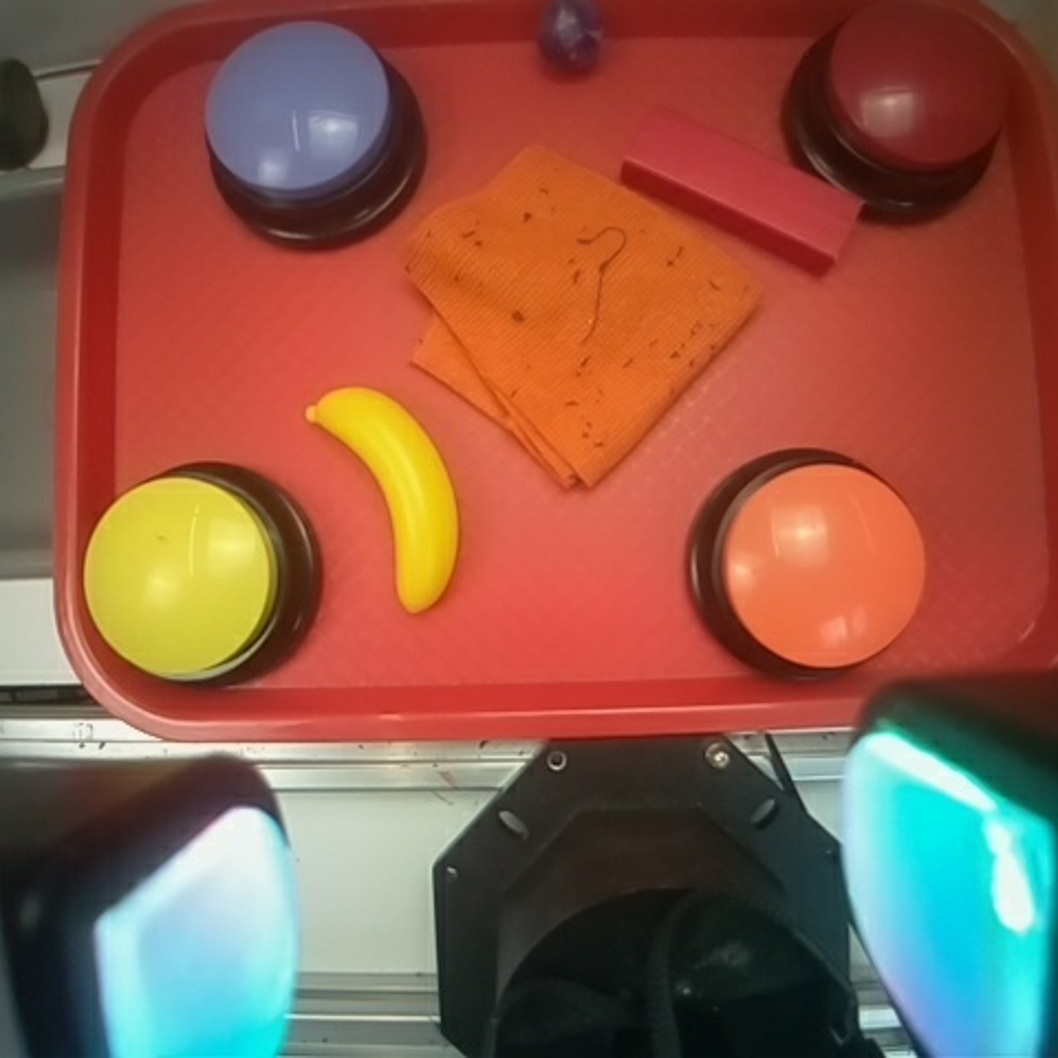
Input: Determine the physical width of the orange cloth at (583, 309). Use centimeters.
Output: 10.9 cm
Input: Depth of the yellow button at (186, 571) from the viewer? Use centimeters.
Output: 24.5 cm
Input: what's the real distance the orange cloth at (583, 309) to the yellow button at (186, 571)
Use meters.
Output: 0.168 m
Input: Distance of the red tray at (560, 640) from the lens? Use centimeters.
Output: 28.1 cm
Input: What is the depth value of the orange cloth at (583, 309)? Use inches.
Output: 10.5 in
